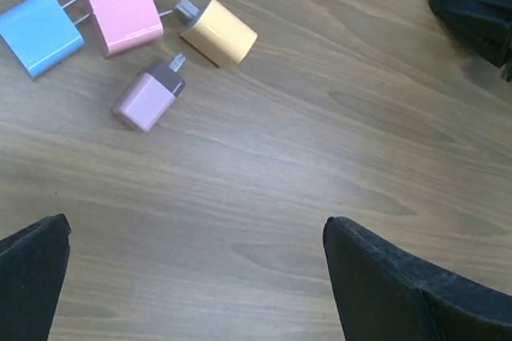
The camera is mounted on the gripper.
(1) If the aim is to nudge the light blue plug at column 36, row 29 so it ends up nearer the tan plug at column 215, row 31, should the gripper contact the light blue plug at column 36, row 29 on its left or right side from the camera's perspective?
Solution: left
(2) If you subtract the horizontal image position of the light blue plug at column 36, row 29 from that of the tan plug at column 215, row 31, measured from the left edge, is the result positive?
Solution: yes
